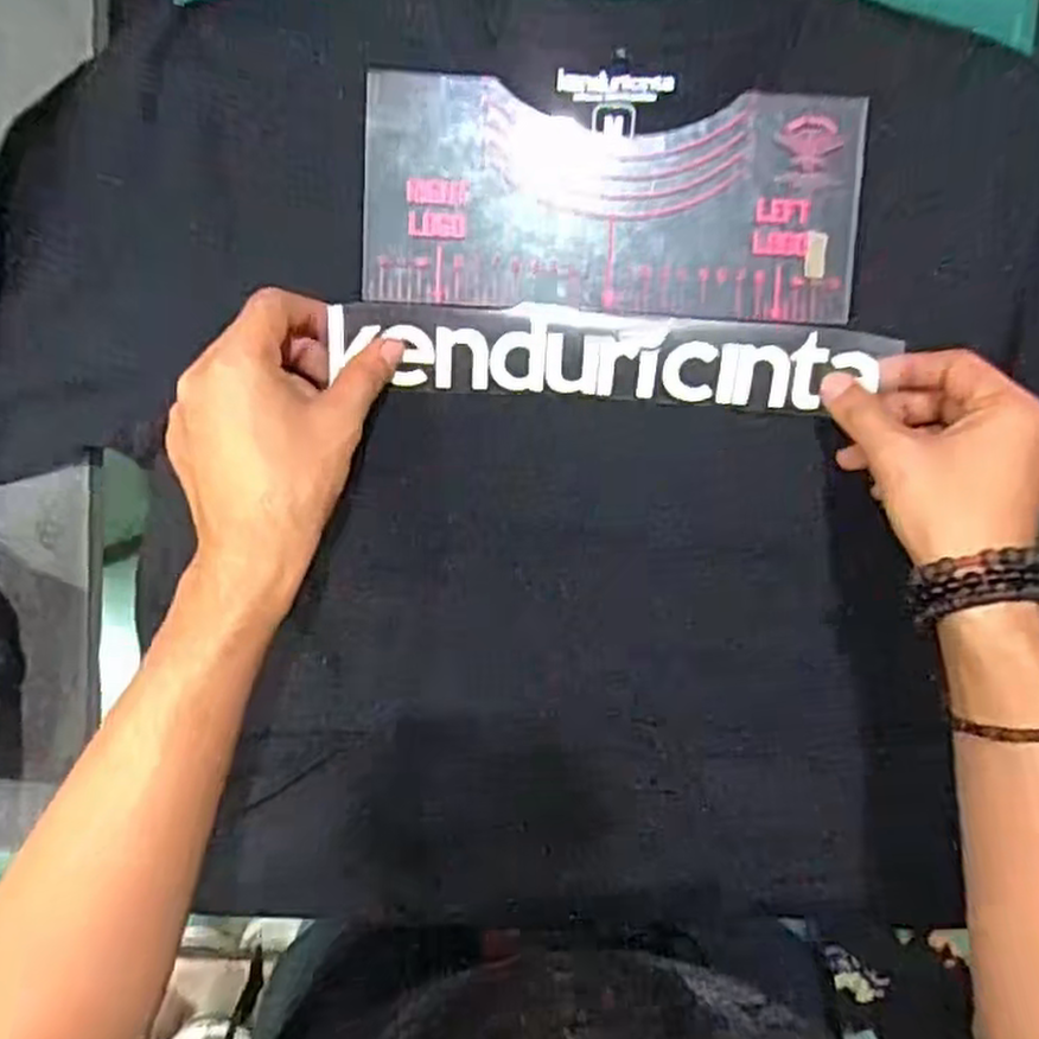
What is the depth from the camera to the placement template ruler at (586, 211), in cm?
46.0
